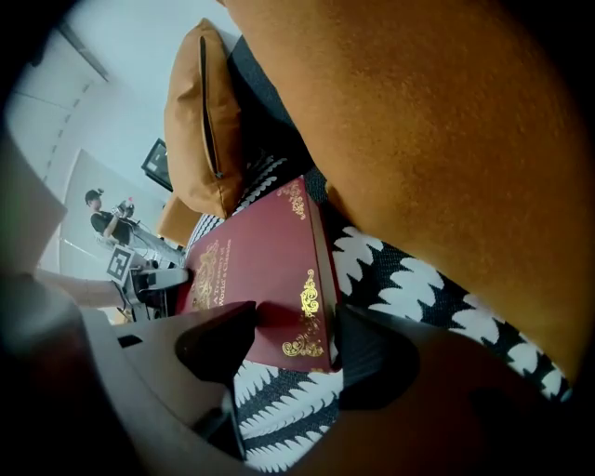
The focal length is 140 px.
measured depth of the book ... 11.6 cm.
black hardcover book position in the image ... No black hardcover book visible.
